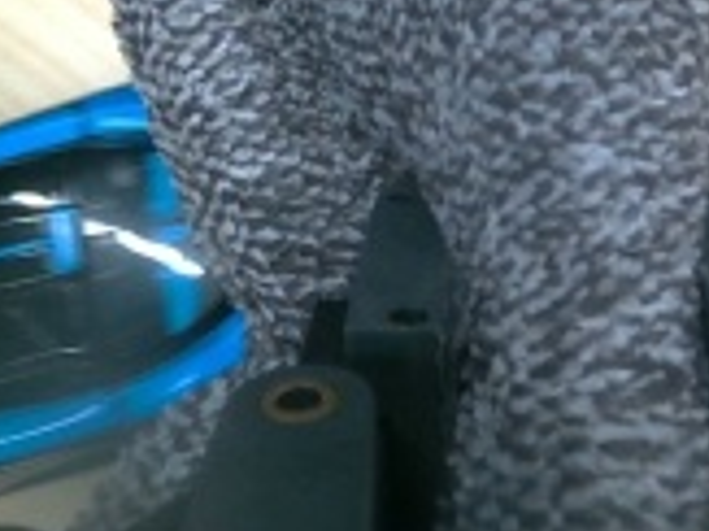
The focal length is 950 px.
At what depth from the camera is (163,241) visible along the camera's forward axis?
0.167 meters

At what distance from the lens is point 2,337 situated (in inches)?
6.46

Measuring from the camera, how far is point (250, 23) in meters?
0.094

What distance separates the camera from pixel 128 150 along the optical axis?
0.568ft

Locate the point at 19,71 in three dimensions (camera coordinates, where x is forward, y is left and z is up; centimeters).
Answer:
(21.5, 7.3, 4.3)

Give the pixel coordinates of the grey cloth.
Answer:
(528, 84)

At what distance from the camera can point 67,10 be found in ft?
0.710

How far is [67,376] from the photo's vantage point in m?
0.164

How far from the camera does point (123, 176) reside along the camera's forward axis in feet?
0.562

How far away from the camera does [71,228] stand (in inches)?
6.53
